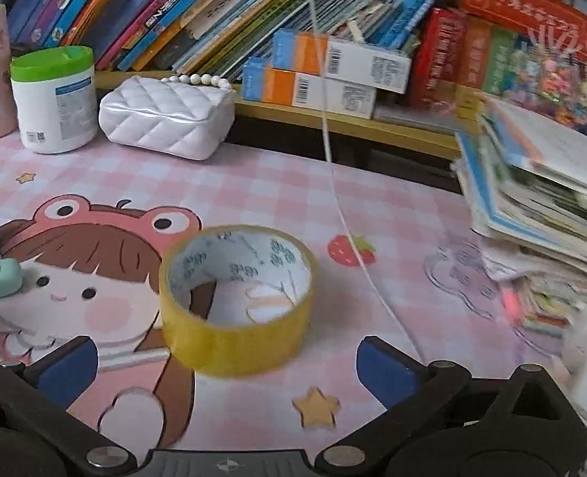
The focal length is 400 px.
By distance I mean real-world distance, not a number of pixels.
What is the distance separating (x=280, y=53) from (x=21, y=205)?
297mm

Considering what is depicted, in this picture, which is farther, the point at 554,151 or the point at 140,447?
the point at 554,151

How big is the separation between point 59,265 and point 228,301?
122 millimetres

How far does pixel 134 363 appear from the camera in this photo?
0.200 m

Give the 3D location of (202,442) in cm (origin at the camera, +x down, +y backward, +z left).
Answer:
(9.9, -17.4, 4.1)

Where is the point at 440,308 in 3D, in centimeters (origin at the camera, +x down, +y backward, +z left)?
(4.9, -27.6, -10.8)

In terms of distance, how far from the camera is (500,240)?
0.272 m

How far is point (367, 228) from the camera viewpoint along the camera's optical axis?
338mm

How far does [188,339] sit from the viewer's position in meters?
0.193

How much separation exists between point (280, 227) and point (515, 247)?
0.603ft

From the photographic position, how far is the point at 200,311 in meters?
0.239

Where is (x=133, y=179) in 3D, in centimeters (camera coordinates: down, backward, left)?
(-5.5, -34.1, 14.3)

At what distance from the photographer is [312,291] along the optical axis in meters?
0.214

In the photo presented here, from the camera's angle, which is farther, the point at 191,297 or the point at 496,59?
the point at 496,59

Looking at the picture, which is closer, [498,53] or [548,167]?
[548,167]

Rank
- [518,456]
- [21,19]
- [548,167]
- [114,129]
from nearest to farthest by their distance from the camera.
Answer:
[518,456], [548,167], [114,129], [21,19]

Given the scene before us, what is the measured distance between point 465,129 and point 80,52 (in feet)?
1.489

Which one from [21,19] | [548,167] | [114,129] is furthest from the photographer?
[21,19]

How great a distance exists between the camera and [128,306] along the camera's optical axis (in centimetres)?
23.1

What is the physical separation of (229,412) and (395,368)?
0.376ft

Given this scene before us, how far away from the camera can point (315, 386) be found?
0.212 metres

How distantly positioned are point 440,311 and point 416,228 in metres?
0.098

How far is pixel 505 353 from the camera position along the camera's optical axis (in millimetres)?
249
